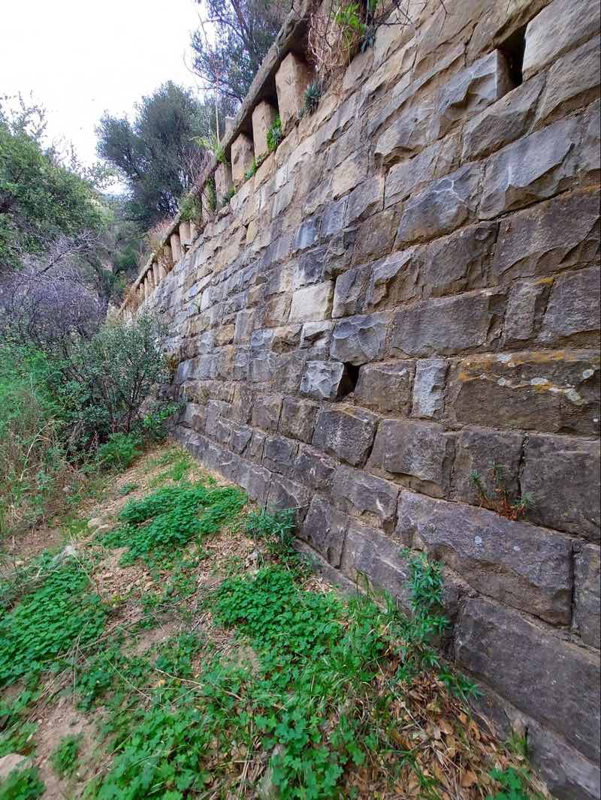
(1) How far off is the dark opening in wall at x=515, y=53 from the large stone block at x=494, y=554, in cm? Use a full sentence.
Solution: The straight-line distance between the large stone block at x=494, y=554 and the dark opening in wall at x=515, y=53 is 177.4 centimetres.
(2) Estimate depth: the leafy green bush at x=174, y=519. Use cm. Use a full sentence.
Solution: Relative to the camera, the leafy green bush at x=174, y=519 sits at a depth of 268.0 centimetres.
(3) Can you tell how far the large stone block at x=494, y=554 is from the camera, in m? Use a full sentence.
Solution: The large stone block at x=494, y=554 is at a depth of 1.397 metres.
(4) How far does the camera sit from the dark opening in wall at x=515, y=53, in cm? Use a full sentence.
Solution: From the lens, the dark opening in wall at x=515, y=53 is about 155.0 centimetres away.
